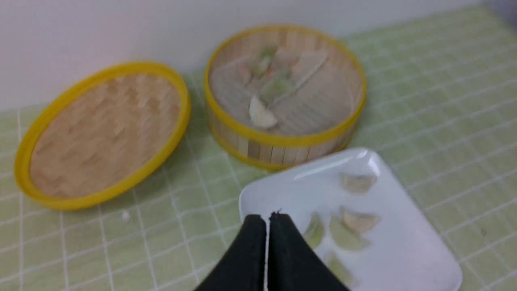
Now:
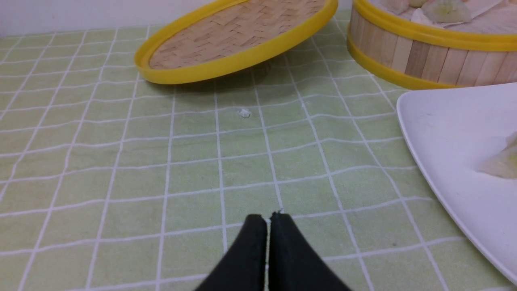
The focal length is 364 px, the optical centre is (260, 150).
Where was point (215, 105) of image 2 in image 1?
[99, 212]
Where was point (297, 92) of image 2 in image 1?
[168, 185]
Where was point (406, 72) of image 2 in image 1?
[248, 155]
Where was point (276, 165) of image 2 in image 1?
[156, 269]
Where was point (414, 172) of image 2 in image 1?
hidden
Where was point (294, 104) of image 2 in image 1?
[166, 201]
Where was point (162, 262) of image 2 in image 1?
out of view
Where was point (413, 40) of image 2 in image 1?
[249, 139]
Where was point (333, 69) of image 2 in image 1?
[195, 152]
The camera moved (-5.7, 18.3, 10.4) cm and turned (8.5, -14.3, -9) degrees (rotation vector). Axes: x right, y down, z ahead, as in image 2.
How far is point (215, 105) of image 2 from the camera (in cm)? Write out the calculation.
In image 1: (99, 212)
Lens distortion: small
Corrected for the turn = (99, 212) rotated by (-8.5, 14.3, 9) degrees = (184, 244)
Disparity in y = 244 - 105 = 139 px
Pixels from centre = 244 - 150 = 94 px
Depth = (focal length * move down - pixels from centre * move ahead) / disparity = (364 * 18.3 - 94 * 10.4) / 139 = (6661.2 - 977.6) / 139 = 5683.6 / 139 = 40.9 cm
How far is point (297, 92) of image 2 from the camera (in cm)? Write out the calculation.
In image 1: (168, 185)
Lens distortion: small
Corrected for the turn = (168, 185) rotated by (-8.5, 14.3, 9) degrees = (251, 231)
Disparity in y = 231 - 92 = 139 px
Pixels from centre = 231 - 150 = 81 px
Depth = (focal length * move down - pixels from centre * move ahead) / disparity = (364 * 18.3 - 81 * 10.4) / 139 = (6661.2 - 842.4) / 139 = 5818.8 / 139 = 41.9 cm
